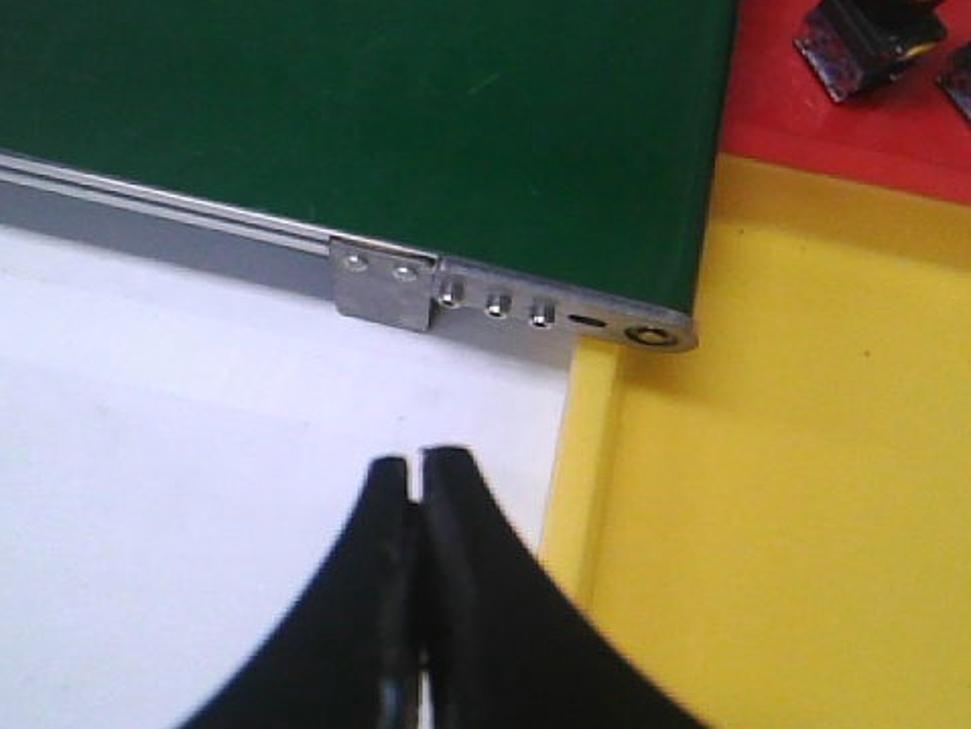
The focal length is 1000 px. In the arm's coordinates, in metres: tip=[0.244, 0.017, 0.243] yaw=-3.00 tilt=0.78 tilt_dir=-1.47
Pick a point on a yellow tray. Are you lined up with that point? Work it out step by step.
Yellow tray: pixel (809, 510)
Going straight down, the gripper lands at: (405, 646)
Error right in the image: about 0.136 m
Error up in the image: about 0.042 m
Image right, in the arm's axes = (cos(yaw), sin(yaw)) = (cos(-3.00), sin(-3.00)) = (-0.990, -0.141)
Image up, in the arm's axes = (-sin(yaw), cos(yaw)) = (0.141, -0.990)
Move = error right * image right + error up * image up = 0.136 * (-0.990, -0.141) + 0.042 * (0.141, -0.990) = (-0.129, -0.061) m
New position = tip + move = (0.244, 0.017) + (-0.129, -0.061) = (0.115, -0.044) m
Length of the move = sqrt((-0.129)^2 + (-0.061)^2) = 0.143 m
Lined up (within 0.02 m)? 0.143 >= 0.02, so no
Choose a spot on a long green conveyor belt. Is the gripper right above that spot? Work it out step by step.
Long green conveyor belt: pixel (421, 63)
Going straight down, the gripper lands at: (405, 646)
Error right in the image: about 0.005 m
Error up in the image: about 0.170 m
Image right, in the arm's axes = (cos(yaw), sin(yaw)) = (cos(-3.00), sin(-3.00)) = (-0.990, -0.141)
Image up, in the arm's axes = (-sin(yaw), cos(yaw)) = (0.141, -0.990)
Move = error right * image right + error up * image up = 0.005 * (-0.990, -0.141) + 0.170 * (0.141, -0.990) = (0.019, -0.169) m
New position = tip + move = (0.244, 0.017) + (0.019, -0.169) = (0.263, -0.152) m
Length of the move = sqrt(0.019^2 + (-0.169)^2) = 0.170 m
Lined up (within 0.02 m)? 0.170 >= 0.02, so no
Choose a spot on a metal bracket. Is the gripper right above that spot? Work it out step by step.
Metal bracket: pixel (380, 283)
Going straight down, the gripper lands at: (405, 646)
Error right in the image: about -0.007 m
Error up in the image: about 0.105 m
Image right, in the arm's axes = (cos(yaw), sin(yaw)) = (cos(-3.00), sin(-3.00)) = (-0.990, -0.141)
Image up, in the arm's axes = (-sin(yaw), cos(yaw)) = (0.141, -0.990)
Move = error right * image right + error up * image up = -0.007 * (-0.990, -0.141) + 0.105 * (0.141, -0.990) = (0.022, -0.103) m
New position = tip + move = (0.244, 0.017) + (0.022, -0.103) = (0.266, -0.086) m
Length of the move = sqrt(0.022^2 + (-0.103)^2) = 0.105 m
Lined up (within 0.02 m)? 0.105 >= 0.02, so no
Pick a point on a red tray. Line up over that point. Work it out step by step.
Red tray: pixel (902, 139)
Going straight down, the gripper lands at: (405, 646)
Error right in the image: about 0.194 m
Error up in the image: about 0.182 m
Image right, in the arm's axes = (cos(yaw), sin(yaw)) = (cos(-3.00), sin(-3.00)) = (-0.990, -0.141)
Image up, in the arm's axes = (-sin(yaw), cos(yaw)) = (0.141, -0.990)
Move = error right * image right + error up * image up = 0.194 * (-0.990, -0.141) + 0.182 * (0.141, -0.990) = (-0.166, -0.208) m
New position = tip + move = (0.244, 0.017) + (-0.166, -0.208) = (0.078, -0.191) m
Length of the move = sqrt((-0.166)^2 + (-0.208)^2) = 0.266 m
Lined up already (within 0.02 m)? 0.266 >= 0.02, so no
